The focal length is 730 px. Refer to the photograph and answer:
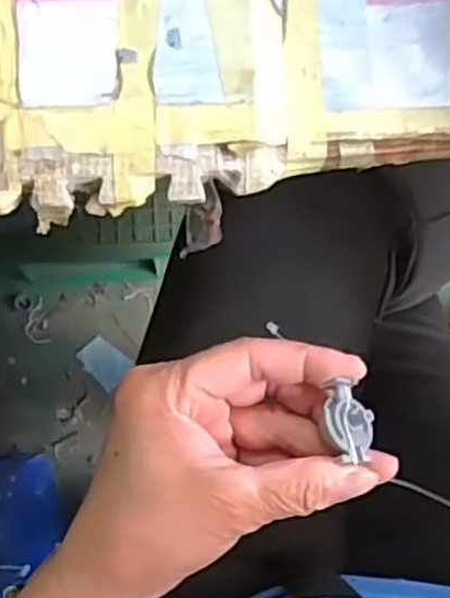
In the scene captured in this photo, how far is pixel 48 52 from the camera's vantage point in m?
0.32

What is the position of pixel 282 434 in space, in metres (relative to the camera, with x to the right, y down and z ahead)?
(0.025, 0.059, 0.310)

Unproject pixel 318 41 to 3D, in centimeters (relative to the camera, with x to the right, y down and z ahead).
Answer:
(4.2, -11.4, 34.0)

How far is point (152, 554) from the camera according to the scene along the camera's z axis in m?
0.28

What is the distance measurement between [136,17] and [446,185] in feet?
0.75

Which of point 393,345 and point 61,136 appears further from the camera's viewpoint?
point 393,345

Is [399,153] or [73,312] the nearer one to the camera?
[399,153]

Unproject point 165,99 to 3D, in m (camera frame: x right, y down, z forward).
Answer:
(-0.025, -0.084, 0.322)

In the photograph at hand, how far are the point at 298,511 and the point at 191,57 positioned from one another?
0.644 feet

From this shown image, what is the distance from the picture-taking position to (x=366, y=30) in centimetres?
34.3

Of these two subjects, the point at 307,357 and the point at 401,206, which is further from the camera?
the point at 401,206

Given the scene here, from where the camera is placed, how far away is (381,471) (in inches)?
11.66

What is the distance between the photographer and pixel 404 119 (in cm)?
33.6

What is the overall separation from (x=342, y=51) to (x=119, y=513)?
224mm

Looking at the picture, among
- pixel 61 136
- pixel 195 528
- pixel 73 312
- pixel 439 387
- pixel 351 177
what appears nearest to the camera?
pixel 195 528

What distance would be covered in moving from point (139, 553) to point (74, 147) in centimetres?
16.9

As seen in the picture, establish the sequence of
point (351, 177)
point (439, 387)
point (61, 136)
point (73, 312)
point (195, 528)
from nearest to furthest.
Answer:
point (195, 528) < point (61, 136) < point (351, 177) < point (439, 387) < point (73, 312)

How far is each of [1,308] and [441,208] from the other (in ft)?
2.37

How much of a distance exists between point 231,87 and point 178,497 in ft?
0.57

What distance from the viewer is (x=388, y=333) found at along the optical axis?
20.07 inches

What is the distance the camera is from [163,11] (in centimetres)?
32.8

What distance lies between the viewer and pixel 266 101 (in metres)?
0.33

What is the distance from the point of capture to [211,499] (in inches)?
10.97
